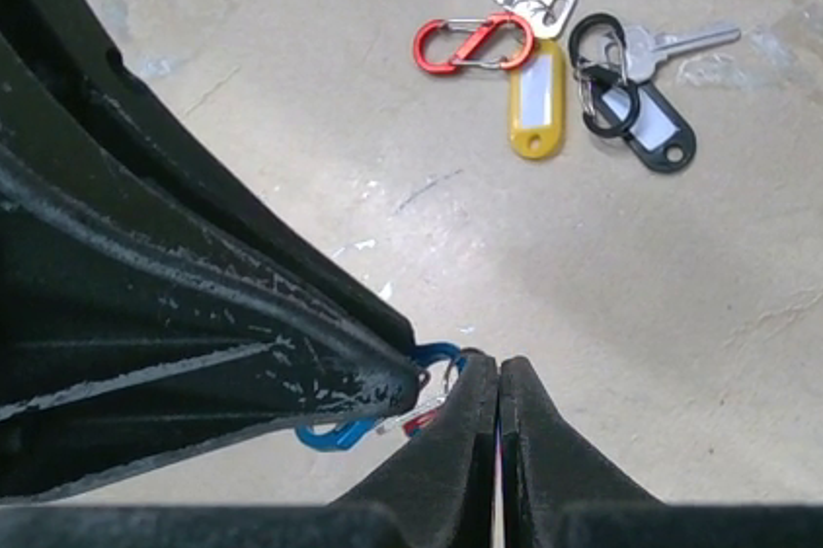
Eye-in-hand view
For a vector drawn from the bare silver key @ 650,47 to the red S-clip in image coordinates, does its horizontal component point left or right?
Left

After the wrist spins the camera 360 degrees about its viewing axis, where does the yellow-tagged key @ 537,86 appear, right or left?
Right

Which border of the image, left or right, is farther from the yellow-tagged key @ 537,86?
Left

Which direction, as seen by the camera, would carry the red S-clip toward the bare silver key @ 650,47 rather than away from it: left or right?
Right

